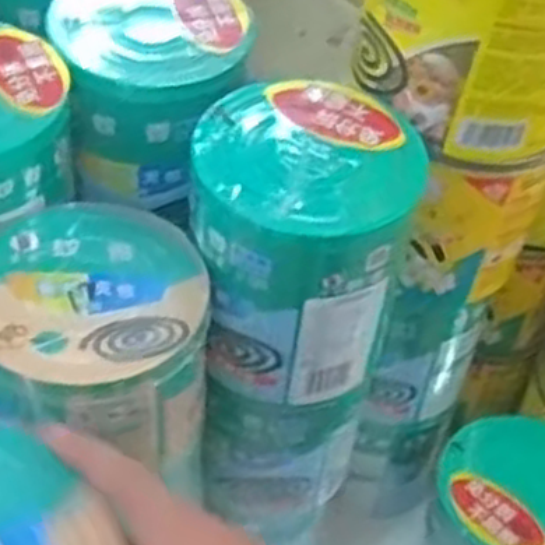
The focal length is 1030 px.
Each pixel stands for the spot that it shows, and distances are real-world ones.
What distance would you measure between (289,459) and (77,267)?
22.5cm

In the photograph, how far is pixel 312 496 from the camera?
76.5cm

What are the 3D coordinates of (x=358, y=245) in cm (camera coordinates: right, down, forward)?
(4.7, -1.5, 57.1)

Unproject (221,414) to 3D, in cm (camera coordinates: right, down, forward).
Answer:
(-3.4, 9.5, 69.3)

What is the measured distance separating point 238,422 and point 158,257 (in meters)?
0.151

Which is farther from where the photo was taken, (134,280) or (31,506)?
(134,280)

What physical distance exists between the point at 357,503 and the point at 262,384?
1.233 ft

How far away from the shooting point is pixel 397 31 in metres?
0.590

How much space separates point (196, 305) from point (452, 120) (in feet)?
0.604

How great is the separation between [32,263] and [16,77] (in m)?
0.113

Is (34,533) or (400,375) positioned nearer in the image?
(34,533)

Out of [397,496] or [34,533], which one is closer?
[34,533]

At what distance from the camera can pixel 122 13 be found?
671mm

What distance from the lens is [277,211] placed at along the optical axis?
0.562 meters

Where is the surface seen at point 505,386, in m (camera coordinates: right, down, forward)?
(0.218, 0.106, 0.973)

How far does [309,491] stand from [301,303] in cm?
22.1

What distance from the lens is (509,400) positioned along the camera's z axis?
0.984 metres

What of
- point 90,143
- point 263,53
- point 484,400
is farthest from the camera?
point 484,400

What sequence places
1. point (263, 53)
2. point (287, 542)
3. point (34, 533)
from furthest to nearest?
point (287, 542), point (263, 53), point (34, 533)

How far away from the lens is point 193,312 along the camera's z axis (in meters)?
0.574

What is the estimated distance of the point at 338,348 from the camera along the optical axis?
0.644m

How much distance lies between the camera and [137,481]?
40.5cm

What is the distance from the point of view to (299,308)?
0.587 metres
